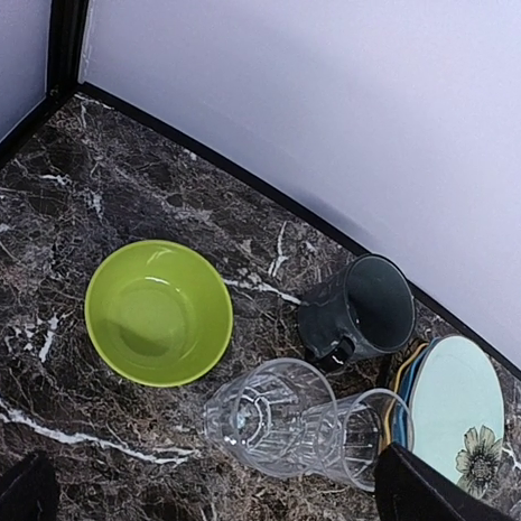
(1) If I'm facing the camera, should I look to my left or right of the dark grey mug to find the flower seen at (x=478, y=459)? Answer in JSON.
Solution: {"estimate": "left"}
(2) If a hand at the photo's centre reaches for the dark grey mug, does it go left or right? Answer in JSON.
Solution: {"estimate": "right"}
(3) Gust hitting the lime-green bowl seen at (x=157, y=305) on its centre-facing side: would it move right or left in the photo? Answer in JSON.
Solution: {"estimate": "left"}
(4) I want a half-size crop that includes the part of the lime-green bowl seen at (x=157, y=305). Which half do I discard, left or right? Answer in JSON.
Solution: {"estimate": "right"}
